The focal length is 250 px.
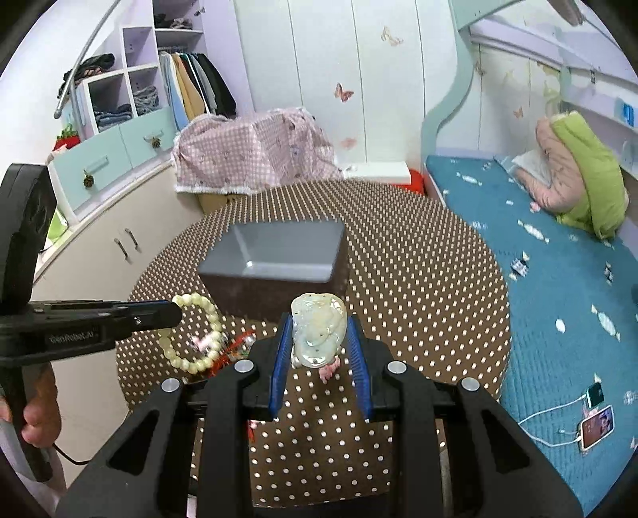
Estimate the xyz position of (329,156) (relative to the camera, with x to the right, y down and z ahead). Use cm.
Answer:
(6.9, -60.9, 136.0)

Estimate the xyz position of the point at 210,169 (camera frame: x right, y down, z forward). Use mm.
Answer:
(-511, -426, 1031)

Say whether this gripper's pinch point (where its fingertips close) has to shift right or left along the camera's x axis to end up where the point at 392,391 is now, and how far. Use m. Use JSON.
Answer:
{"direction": "right", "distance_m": 0.022}

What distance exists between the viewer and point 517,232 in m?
0.726

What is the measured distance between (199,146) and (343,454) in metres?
1.219

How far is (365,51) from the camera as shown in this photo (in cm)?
108.1

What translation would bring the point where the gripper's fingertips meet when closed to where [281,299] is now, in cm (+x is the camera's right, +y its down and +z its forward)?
(-3.5, 0.0, 9.5)

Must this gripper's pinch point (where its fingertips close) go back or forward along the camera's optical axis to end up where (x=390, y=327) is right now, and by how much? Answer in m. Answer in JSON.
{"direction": "forward", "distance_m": 0.099}

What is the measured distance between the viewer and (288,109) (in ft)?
4.006

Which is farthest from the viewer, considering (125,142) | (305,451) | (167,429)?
(125,142)

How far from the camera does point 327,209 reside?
17.08 inches

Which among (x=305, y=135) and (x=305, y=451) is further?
(x=305, y=135)

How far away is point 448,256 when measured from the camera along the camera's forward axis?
29.2cm

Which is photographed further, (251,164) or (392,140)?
(392,140)

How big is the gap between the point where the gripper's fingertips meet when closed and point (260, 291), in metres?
0.109

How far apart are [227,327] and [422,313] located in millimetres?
213

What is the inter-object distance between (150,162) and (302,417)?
1278 mm

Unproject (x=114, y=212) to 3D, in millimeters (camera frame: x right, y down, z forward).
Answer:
(-809, -187, 713)

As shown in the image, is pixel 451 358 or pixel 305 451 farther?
pixel 451 358

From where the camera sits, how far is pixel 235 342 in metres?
0.239

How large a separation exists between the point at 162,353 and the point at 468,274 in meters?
0.379

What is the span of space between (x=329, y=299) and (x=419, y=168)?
1.671 metres

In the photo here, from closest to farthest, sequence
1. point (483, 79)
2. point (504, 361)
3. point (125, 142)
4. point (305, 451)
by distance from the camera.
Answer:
1. point (305, 451)
2. point (504, 361)
3. point (125, 142)
4. point (483, 79)

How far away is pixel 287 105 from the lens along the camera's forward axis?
140.7 centimetres

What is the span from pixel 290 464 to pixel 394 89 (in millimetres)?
1692

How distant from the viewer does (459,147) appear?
132.2 cm

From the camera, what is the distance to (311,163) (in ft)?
4.394
